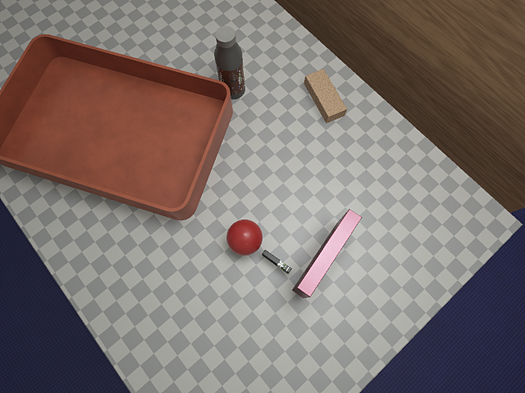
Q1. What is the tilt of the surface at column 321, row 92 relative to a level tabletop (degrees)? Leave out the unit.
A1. 1

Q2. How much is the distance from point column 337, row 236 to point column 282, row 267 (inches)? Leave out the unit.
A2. 4.2

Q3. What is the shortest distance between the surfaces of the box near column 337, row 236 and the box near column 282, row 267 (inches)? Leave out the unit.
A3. 0.7

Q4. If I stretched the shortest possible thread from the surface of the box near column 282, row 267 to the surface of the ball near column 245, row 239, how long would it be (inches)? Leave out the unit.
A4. 0.3

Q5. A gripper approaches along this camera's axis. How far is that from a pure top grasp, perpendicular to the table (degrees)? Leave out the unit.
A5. 17

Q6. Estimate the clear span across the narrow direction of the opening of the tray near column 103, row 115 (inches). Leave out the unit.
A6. 9.1

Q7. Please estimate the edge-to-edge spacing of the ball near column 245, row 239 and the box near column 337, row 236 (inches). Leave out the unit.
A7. 3.1

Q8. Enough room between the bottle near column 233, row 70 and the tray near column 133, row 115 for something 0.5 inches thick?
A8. no

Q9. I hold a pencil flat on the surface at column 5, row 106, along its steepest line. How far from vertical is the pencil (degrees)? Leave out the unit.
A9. 0

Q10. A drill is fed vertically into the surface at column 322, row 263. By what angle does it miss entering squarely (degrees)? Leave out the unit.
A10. 0

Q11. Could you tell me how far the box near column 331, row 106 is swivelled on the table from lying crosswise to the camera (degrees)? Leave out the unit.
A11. 66

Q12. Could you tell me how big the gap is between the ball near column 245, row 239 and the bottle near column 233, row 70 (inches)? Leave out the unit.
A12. 9.4

